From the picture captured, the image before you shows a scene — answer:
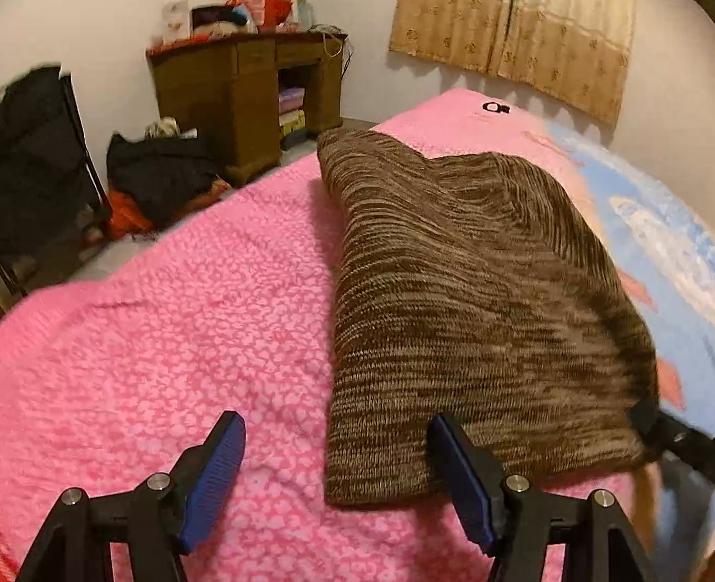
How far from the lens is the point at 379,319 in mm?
121

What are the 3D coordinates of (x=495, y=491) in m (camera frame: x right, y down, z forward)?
(0.037, 0.050, 0.066)

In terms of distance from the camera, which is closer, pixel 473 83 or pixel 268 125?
pixel 268 125

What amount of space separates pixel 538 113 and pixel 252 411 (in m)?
2.282

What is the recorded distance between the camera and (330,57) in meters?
1.685

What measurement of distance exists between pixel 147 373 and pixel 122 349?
23mm

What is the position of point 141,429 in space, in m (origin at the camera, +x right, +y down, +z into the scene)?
(-0.084, 0.052, 0.098)

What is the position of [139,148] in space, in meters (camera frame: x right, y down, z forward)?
(-0.957, -0.684, 1.124)

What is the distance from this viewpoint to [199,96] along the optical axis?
120.5 cm

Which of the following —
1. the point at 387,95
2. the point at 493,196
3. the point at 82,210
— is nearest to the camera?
the point at 493,196

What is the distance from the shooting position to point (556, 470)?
0.331 ft

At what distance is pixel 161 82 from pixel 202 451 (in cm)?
183.6

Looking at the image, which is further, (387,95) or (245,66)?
(387,95)

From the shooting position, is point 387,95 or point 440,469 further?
point 387,95

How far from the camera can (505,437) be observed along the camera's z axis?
0.108m

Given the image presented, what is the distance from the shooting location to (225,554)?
7.4cm

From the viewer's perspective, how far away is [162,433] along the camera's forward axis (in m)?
0.099

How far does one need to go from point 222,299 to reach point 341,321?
0.065 m

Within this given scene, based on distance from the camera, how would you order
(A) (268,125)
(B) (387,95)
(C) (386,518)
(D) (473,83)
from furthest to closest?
(B) (387,95), (D) (473,83), (A) (268,125), (C) (386,518)

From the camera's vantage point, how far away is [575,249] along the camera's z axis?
0.178 meters

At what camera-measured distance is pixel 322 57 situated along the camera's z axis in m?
1.615

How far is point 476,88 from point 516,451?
2.237 m

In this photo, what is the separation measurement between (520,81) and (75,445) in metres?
2.314
